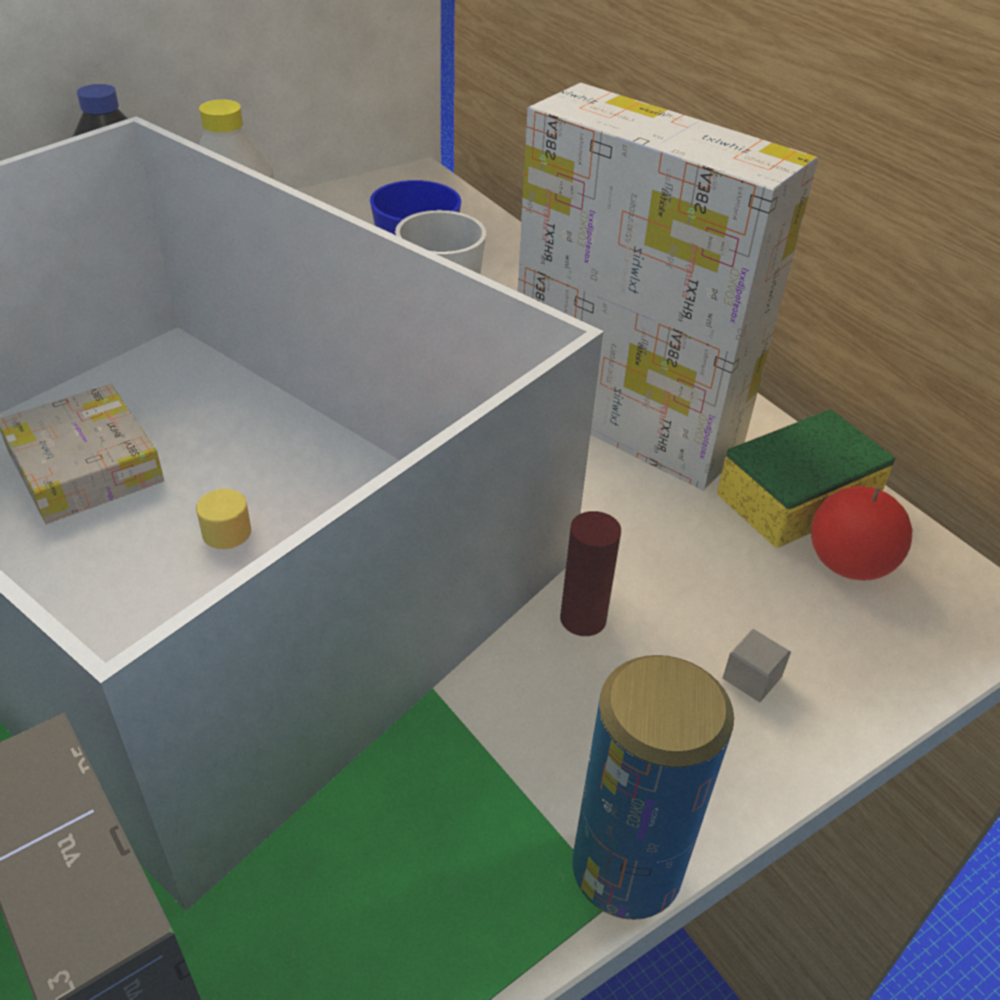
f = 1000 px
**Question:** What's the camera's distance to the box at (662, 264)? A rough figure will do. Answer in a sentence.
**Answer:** That's 61 centimetres.

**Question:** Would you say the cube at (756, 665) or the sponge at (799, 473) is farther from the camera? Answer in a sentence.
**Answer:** The sponge is the more distant one.

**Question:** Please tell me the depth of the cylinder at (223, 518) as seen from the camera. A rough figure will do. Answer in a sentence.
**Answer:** I'd say 61 centimetres.

